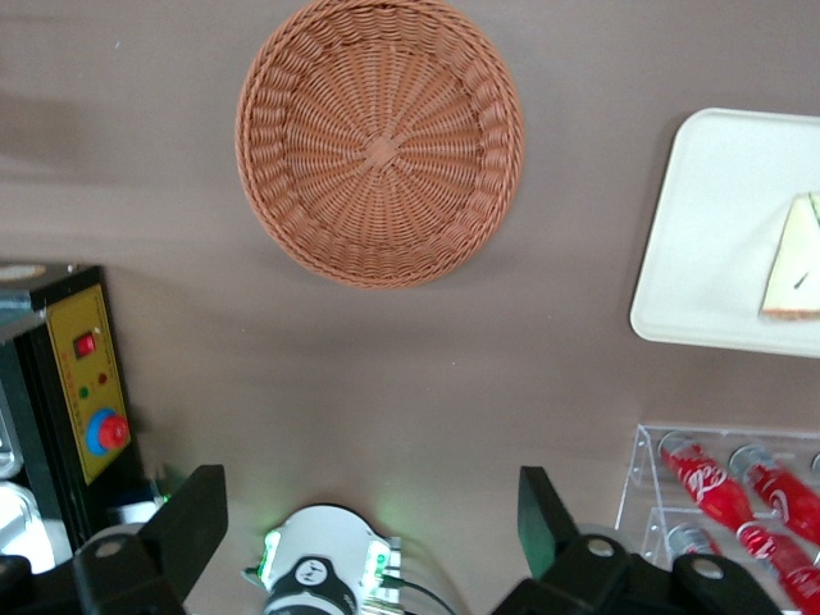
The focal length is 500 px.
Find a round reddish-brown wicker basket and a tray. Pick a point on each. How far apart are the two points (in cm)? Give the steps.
Round reddish-brown wicker basket: pixel (379, 131), depth ~ 53.9 cm
Tray: pixel (738, 167), depth ~ 54.3 cm
Difference across the image ~ 39.6 cm
Depth difference = 54.3 - 53.9 = 0.4 cm
Distance = sqrt(difference across the image**2 + depth difference**2) = sqrt(39.6**2 + 0.4**2) = 39.6 cm
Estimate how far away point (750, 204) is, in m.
0.56
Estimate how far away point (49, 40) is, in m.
0.54
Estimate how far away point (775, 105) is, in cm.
52.3
